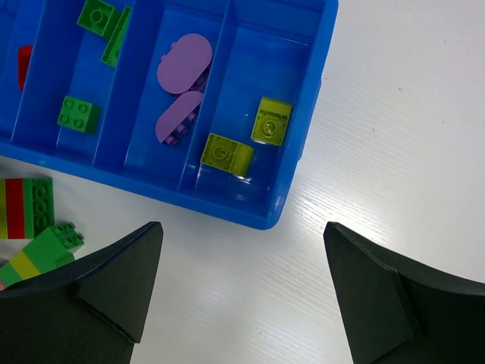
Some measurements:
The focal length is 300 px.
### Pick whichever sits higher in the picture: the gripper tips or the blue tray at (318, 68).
The blue tray at (318, 68)

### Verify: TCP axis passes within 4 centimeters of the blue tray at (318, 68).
Nope

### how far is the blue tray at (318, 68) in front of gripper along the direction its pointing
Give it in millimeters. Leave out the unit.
143

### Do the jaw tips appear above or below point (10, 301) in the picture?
Above

